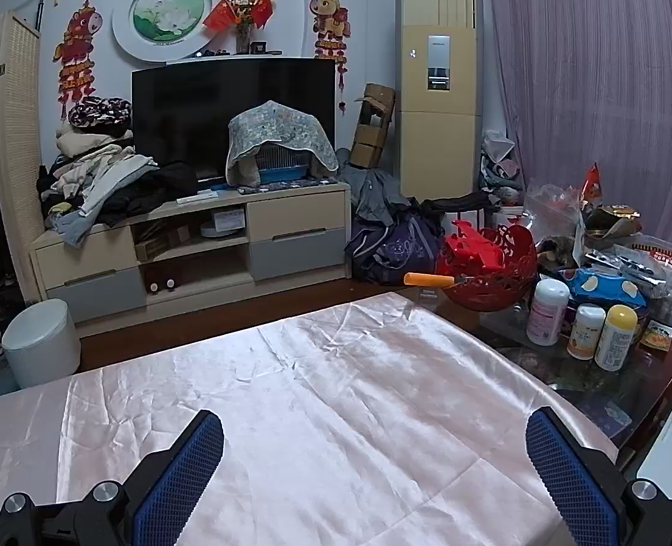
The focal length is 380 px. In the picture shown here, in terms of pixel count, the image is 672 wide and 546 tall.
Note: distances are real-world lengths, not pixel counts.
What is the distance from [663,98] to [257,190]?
190.5 cm

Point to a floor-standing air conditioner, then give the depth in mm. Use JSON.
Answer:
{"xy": [441, 89], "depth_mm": 1822}

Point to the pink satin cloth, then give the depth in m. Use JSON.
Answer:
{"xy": [316, 433], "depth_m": 0.408}

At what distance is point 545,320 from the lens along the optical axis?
0.53 meters

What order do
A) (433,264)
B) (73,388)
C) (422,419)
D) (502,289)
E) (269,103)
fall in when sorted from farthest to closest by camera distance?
(433,264)
(269,103)
(502,289)
(73,388)
(422,419)

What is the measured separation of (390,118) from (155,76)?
1.29 meters

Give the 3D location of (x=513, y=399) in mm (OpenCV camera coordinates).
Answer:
(228, 162, 425)

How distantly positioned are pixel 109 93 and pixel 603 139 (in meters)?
2.49

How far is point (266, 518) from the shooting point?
297 millimetres

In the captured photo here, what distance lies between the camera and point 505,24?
5.642ft

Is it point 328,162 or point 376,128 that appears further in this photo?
point 376,128

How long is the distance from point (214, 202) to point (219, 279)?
1.196 feet

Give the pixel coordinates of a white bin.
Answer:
(42, 342)

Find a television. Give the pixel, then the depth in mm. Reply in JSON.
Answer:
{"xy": [231, 110], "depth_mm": 1731}

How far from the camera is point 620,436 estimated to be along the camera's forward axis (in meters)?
0.34

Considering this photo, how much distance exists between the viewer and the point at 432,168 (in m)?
1.98

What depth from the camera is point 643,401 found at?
39.0cm

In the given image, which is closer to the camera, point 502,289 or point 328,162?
point 502,289

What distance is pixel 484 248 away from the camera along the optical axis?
0.69 meters

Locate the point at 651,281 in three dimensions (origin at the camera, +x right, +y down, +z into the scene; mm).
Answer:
(544, 0, 480)

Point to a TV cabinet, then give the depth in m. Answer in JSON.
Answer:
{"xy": [194, 244], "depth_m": 1.579}

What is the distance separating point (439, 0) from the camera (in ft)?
5.28
